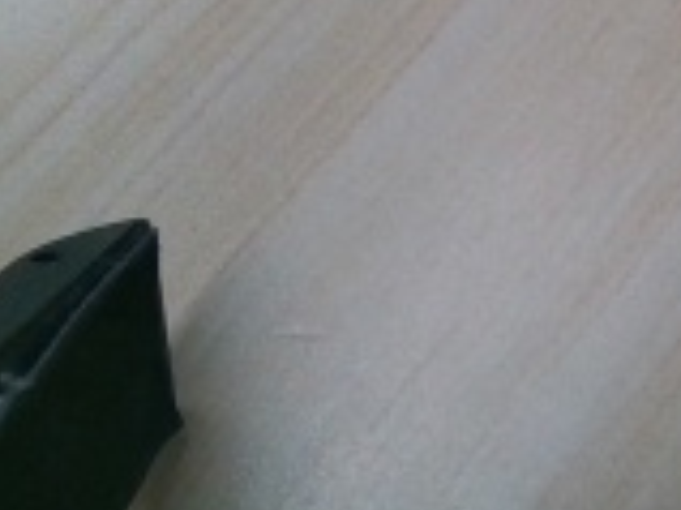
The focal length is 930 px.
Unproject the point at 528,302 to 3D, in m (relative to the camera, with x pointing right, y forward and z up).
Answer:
(0.022, 0.104, -0.005)

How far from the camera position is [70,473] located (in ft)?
0.245

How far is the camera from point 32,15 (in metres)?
0.130

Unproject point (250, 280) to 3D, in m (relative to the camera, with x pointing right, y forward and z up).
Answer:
(-0.010, 0.110, -0.003)

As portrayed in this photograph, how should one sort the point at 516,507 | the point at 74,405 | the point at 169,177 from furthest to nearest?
the point at 169,177, the point at 516,507, the point at 74,405

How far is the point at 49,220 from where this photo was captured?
0.116 m

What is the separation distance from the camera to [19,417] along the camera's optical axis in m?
0.068

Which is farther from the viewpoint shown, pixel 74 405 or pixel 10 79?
pixel 10 79

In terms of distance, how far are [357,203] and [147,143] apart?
28 millimetres

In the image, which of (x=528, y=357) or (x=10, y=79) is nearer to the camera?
(x=528, y=357)

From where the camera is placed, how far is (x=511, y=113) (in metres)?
0.115

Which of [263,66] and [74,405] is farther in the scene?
[263,66]

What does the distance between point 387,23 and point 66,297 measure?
0.064 metres

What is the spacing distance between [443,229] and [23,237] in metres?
0.049

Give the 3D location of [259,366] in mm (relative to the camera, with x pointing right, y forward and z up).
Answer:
(-8, 105, -12)

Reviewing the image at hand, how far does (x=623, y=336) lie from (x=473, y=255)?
0.77 inches

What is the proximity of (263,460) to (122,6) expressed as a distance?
6.5 centimetres

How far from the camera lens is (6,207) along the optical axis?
11.8 cm

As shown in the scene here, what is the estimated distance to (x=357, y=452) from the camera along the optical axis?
10.0 centimetres

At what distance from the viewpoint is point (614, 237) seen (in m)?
0.106

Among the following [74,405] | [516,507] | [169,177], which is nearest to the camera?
[74,405]

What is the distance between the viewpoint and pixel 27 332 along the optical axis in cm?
7.1
